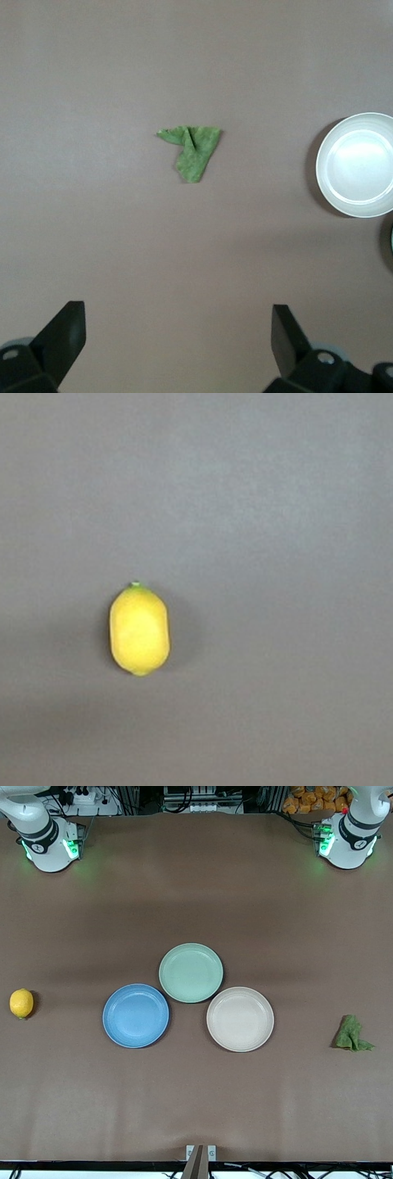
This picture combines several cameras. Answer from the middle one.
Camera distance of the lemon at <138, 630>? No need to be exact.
556 mm
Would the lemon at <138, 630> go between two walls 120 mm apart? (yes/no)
Yes
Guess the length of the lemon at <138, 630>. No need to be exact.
91 mm
